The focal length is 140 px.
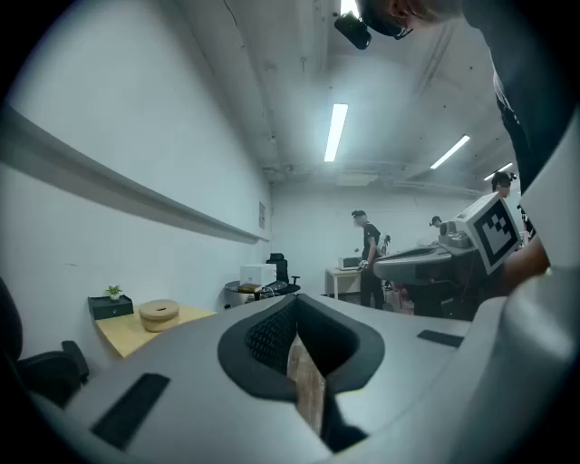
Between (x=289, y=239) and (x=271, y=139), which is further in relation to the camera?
(x=289, y=239)

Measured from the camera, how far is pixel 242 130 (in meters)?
1.93

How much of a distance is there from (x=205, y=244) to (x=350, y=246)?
126.01 inches

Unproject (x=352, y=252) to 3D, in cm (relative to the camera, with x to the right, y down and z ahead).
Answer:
(157.7, 58.2, 334.5)

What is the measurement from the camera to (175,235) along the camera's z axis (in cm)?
96.0

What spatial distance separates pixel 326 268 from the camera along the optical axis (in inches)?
126.87

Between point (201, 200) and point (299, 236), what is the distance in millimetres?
2665

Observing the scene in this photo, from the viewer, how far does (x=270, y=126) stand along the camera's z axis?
6.012ft

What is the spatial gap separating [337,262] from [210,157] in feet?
10.91

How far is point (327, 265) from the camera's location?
333.8 centimetres

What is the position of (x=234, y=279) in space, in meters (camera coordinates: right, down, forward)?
(-0.865, 0.745, 1.895)

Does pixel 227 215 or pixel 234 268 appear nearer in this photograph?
pixel 227 215

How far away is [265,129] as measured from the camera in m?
1.99

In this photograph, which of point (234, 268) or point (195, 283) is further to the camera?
point (234, 268)

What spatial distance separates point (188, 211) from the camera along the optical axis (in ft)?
3.53

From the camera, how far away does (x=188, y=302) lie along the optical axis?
39.50 inches

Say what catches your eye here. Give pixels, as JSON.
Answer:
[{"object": "box", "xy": [159, 314]}]

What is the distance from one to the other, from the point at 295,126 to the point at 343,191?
2.27 m
